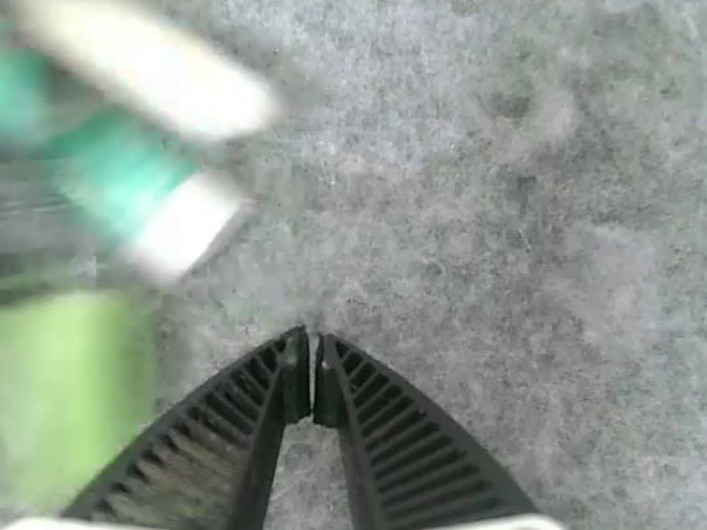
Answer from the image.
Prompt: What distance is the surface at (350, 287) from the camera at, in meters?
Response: 0.138 meters

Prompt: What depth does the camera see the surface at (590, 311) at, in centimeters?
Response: 14.4 centimeters

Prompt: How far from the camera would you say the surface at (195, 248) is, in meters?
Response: 0.135 meters

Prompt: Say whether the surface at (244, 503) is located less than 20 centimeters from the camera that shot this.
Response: yes

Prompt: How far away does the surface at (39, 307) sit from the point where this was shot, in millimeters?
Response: 131 millimeters

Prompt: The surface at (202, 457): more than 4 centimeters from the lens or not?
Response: yes

